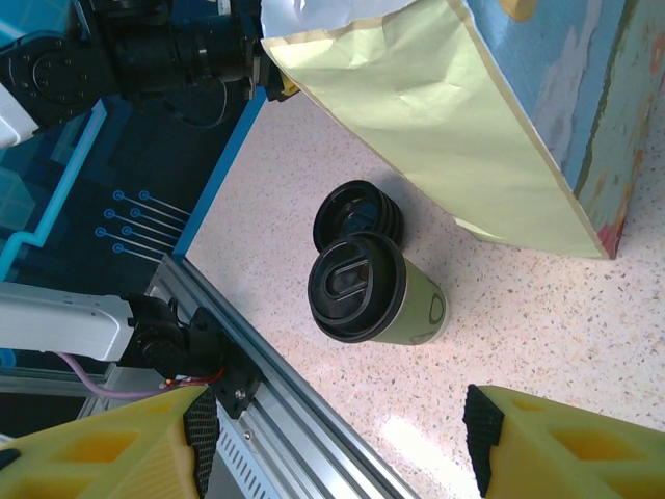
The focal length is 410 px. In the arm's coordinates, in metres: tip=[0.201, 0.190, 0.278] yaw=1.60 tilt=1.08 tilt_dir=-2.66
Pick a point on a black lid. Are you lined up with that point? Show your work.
Black lid: at (356, 286)
Spot straight below the gripper: (586, 433)
Error right in the image ≈ -0.104 m
Error up in the image ≈ 0.101 m
Image right, in the arm's axes = (cos(yaw), sin(yaw)) = (cos(1.60), sin(1.60)) = (-0.029, 1.000)
Image up, in the arm's axes = (-sin(yaw), cos(yaw)) = (-1.000, -0.029)
Move = error right × image right + error up × image up = -0.104 × (-0.029, 1.000) + 0.101 × (-1.000, -0.029) = (-0.098, -0.107) m
Goal = tip + move = (0.201, 0.190) + (-0.098, -0.107) = (0.103, 0.083) m
Distance to move = √((-0.098)² + (-0.107)²) = 0.145 m
Lined up (within 0.02 m)? 0.145 ≥ 0.02, so no
